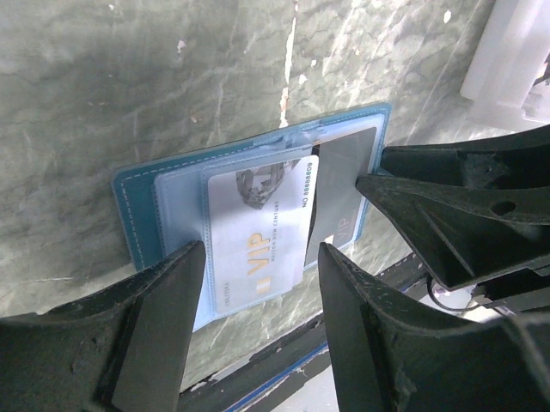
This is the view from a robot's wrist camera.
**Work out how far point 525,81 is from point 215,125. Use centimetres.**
approximately 19.5 cm

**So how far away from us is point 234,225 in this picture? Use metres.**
approximately 0.154 m

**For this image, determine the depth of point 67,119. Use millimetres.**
approximately 103 mm

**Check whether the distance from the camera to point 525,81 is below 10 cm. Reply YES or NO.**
NO

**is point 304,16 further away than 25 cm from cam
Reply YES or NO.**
NO

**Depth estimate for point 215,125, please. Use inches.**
approximately 5.3 in

